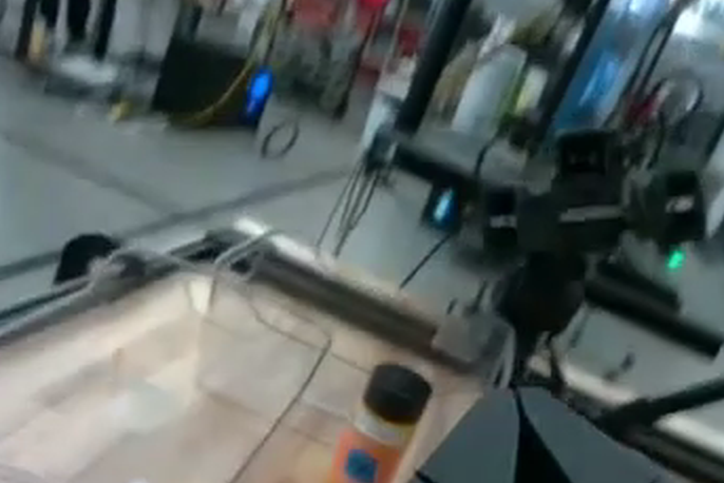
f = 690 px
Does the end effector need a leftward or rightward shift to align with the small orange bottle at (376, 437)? left
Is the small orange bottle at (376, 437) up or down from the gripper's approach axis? down
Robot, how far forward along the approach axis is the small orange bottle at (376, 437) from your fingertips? roughly 12.0 in
